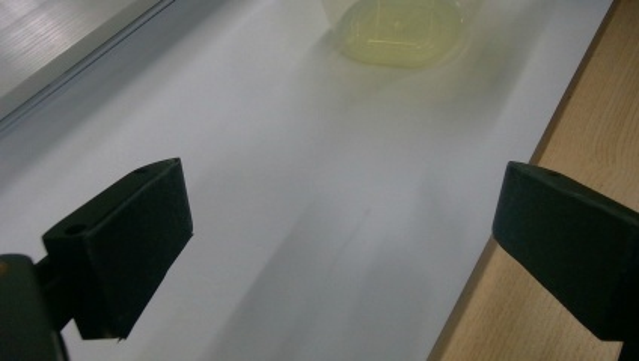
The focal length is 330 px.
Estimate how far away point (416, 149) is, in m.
0.150
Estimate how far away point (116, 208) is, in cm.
6.7
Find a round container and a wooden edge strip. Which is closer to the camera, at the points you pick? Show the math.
Round container: at (403, 30), depth ≈ 19.1 cm
Wooden edge strip: at (588, 127), depth ≈ 16.1 cm
Depths: 16.1 < 19.1
Answer: wooden edge strip
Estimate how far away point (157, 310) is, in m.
0.127
